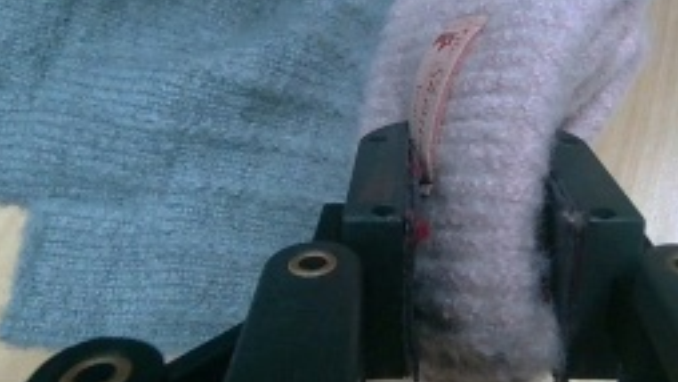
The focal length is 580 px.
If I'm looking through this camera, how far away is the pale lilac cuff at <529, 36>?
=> The camera is 3.7 in from the pale lilac cuff at <529, 36>.
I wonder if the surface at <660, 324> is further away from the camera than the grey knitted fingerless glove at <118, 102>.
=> No.
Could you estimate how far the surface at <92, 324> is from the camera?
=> I'd say 4.3 in.
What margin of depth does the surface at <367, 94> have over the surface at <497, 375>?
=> By about 1.4 in.
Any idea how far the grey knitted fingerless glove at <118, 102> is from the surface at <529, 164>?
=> 2.9 in
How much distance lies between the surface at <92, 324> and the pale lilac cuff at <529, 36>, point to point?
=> 3.6 in
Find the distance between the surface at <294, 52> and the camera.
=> Estimated at 4.6 in.
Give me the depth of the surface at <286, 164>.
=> The surface at <286, 164> sits about 4.5 in away.
